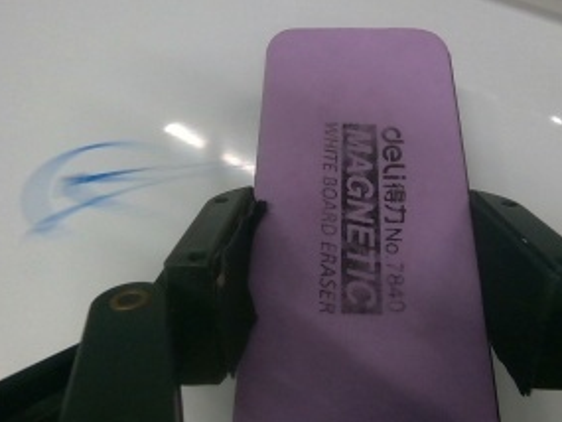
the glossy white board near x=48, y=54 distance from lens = 15.9 centimeters.
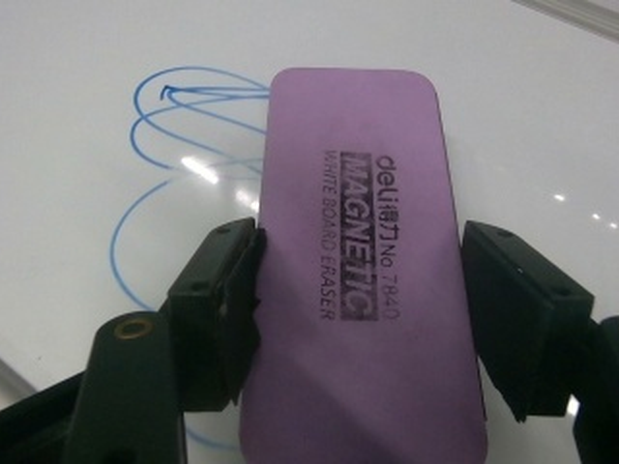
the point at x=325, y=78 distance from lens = 11.2 centimeters.
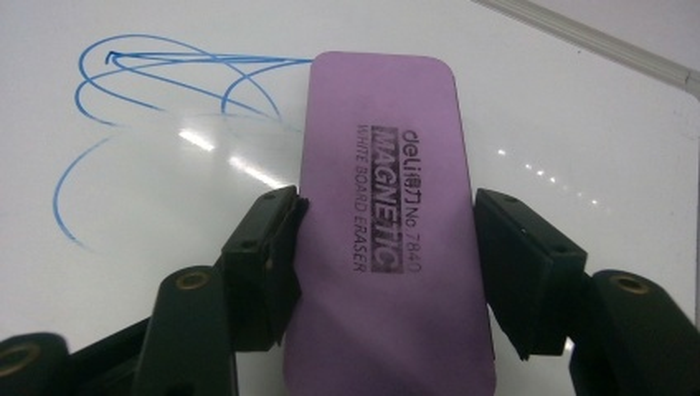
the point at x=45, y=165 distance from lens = 12.6 centimeters.
